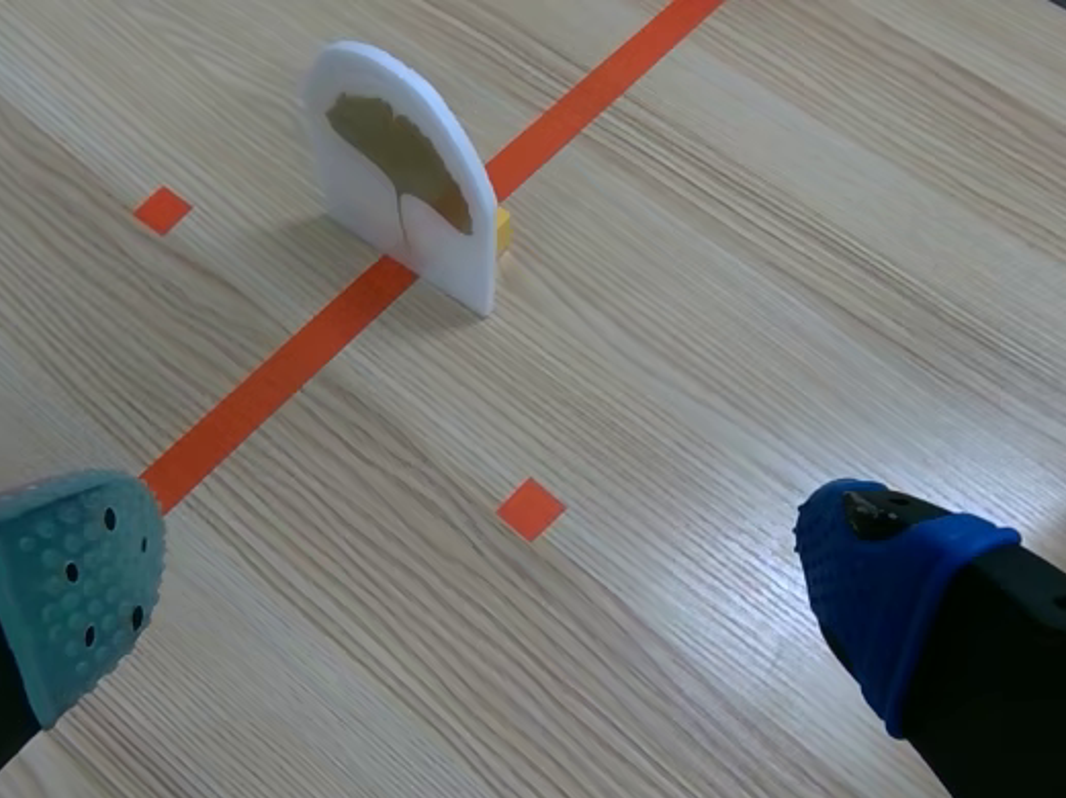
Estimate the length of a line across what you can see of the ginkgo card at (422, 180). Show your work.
Real size ≈ 8.7 cm
Endpoints: (303, 91), (496, 236)
Size in pixels = √((496 - 303)² + (236 - 91)²) = 241 px
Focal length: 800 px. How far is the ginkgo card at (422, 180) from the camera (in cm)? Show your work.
Distance from the camera = focal length · real size / size in pixels = 800 · 8.7 / 241 = 28.9 cm
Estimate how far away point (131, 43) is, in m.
0.395
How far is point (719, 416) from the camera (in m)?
0.330
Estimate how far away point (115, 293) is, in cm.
34.4
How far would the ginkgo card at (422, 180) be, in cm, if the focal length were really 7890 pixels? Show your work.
Distance from the camera = focal length · real size / size in pixels = 7890 · 8.7 / 241 = 284.8 cm
